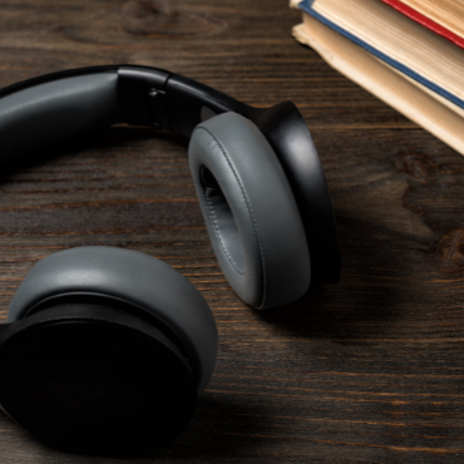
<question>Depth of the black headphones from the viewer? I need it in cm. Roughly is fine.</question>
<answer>42 cm</answer>
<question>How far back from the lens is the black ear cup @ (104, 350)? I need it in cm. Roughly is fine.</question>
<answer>43 cm</answer>
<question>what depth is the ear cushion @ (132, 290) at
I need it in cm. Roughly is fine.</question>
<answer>42 cm</answer>
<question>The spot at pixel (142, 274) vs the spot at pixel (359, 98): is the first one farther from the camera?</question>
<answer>no</answer>
